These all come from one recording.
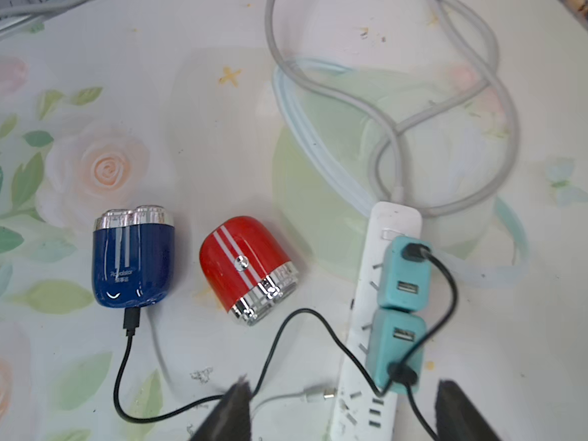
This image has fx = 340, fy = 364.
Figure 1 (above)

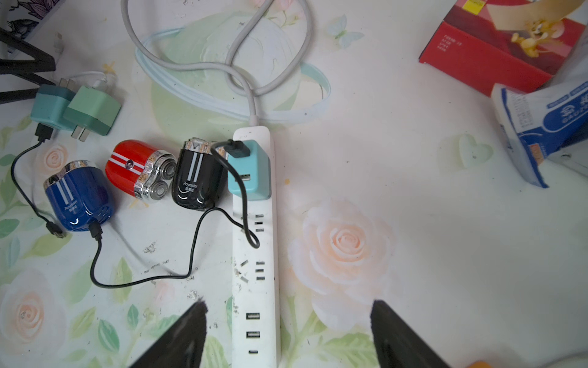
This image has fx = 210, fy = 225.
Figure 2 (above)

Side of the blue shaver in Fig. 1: left.
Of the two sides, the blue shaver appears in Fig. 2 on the left.
